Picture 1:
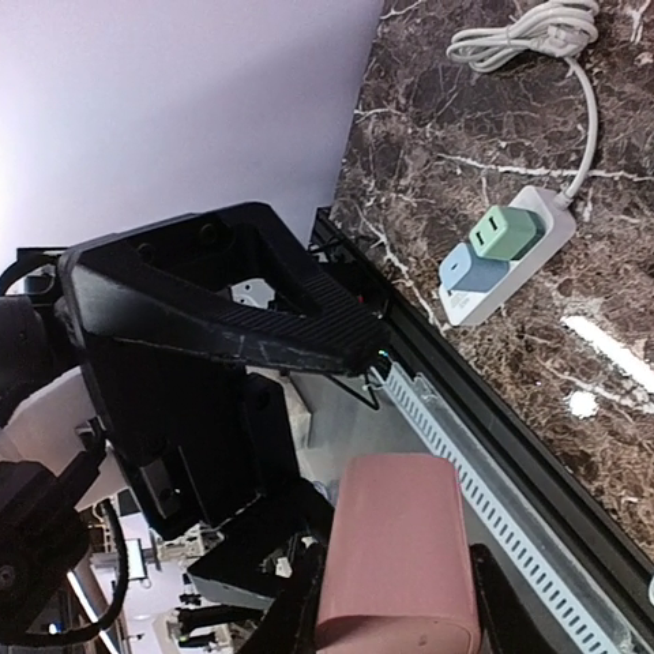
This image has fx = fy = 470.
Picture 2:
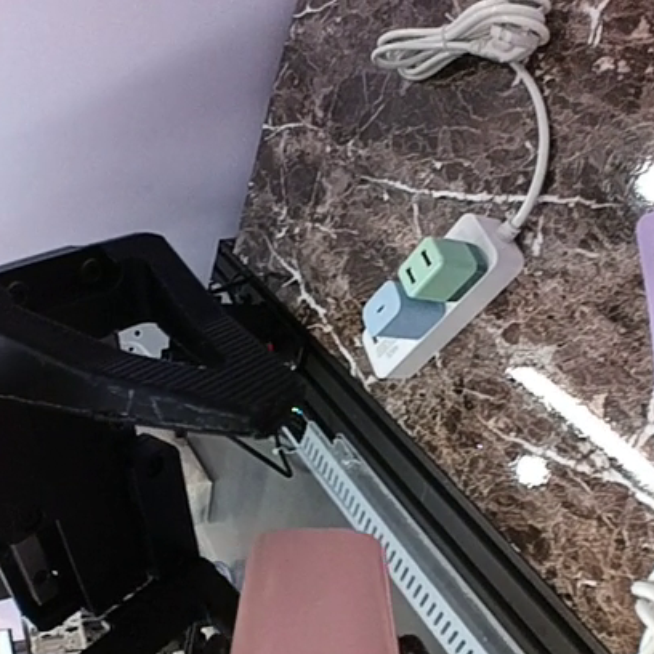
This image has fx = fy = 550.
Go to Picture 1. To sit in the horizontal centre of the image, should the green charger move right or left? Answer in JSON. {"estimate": "left"}
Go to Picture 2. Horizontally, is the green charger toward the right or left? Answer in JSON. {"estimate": "right"}
